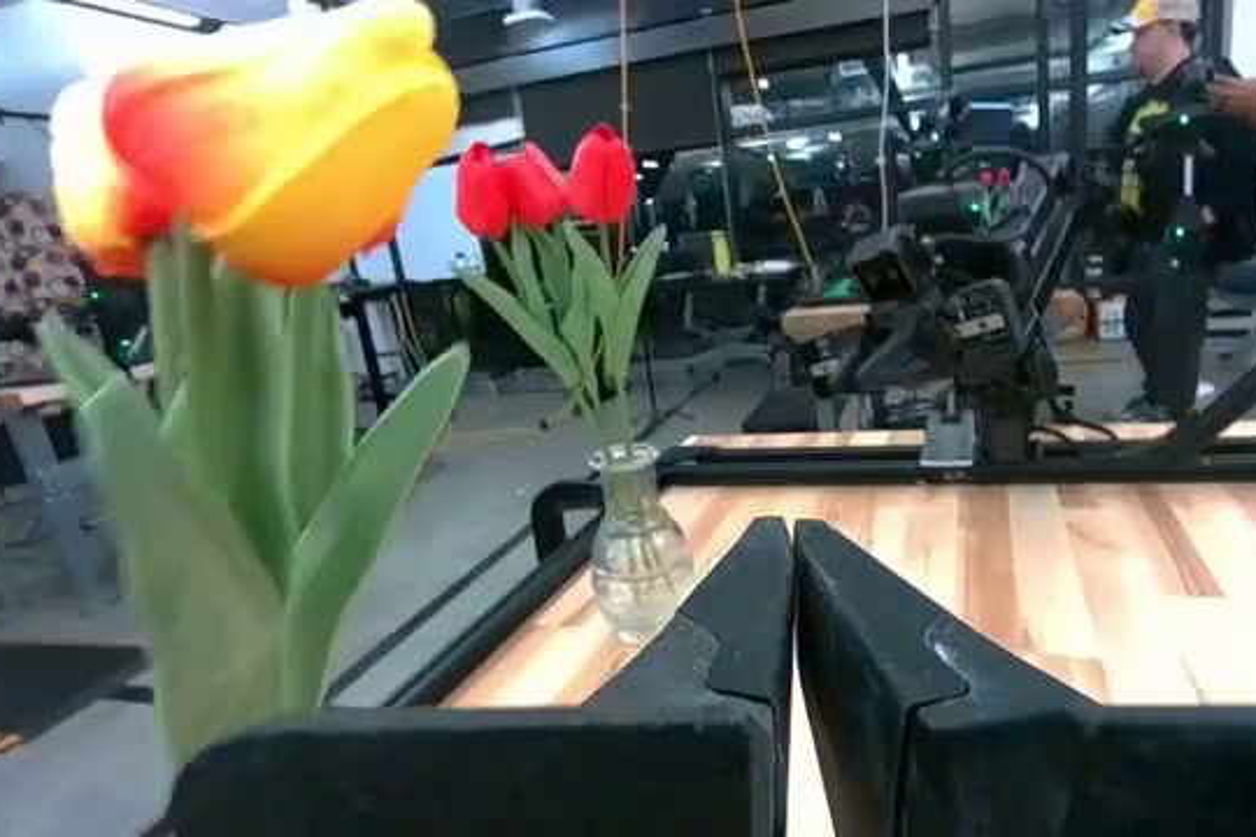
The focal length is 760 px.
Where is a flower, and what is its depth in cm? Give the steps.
Location: (601, 159)
Opposite edges: (602, 124), (602, 222)
Size in pixels = 222 - 124 = 98 px
True size ~ 5.1 cm
Distance = focal length * true size / size in pixels = 760 * 5.1 / 98 = 39.6 cm
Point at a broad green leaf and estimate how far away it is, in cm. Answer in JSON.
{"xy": [203, 591], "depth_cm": 10.7}
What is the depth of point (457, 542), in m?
3.042
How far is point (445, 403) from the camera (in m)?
0.135
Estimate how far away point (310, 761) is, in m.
0.036
